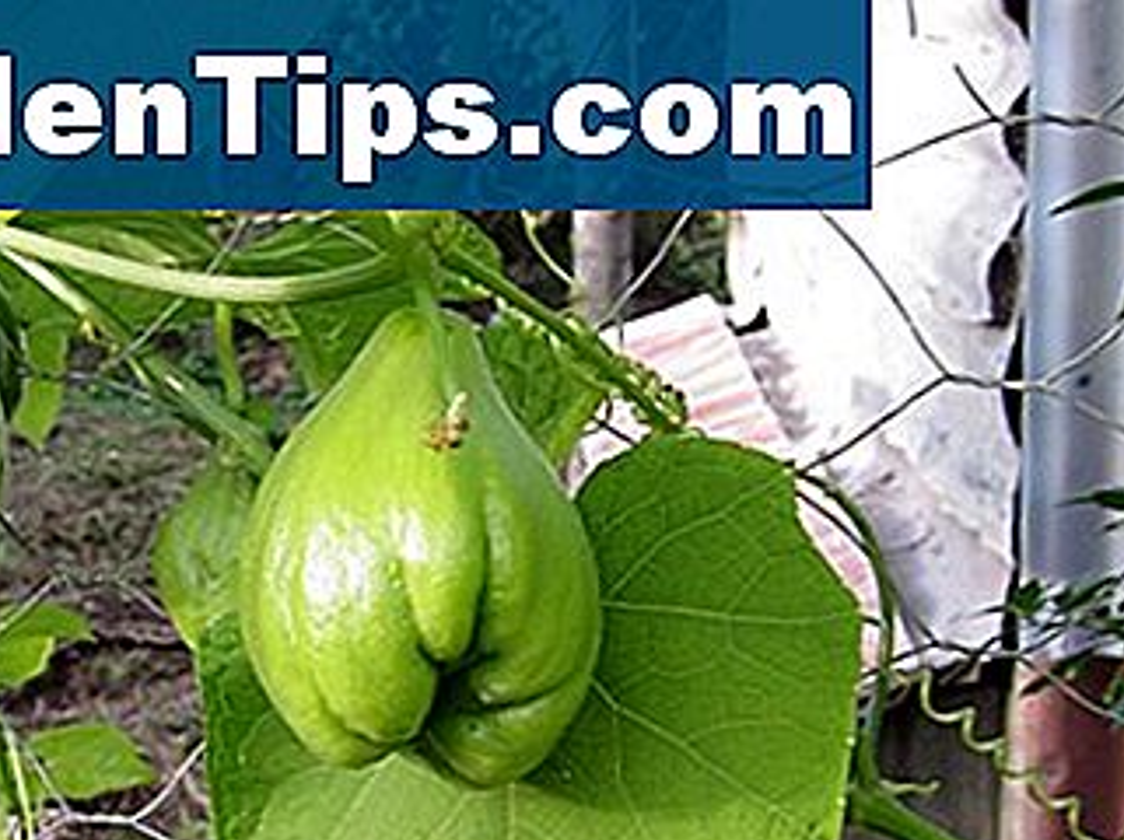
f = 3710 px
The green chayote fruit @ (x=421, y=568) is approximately 94 mm in width.
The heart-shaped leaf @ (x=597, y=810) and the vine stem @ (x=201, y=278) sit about 194 mm from each other.
